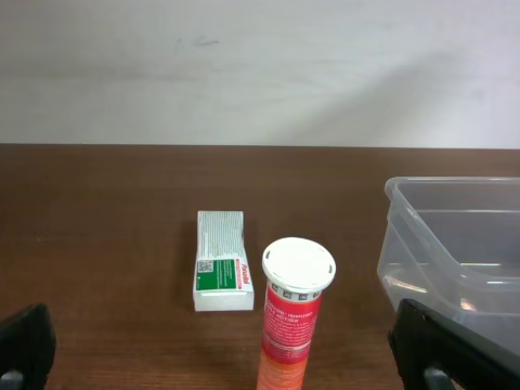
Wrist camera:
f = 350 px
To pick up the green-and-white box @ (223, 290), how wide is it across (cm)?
5 centimeters.
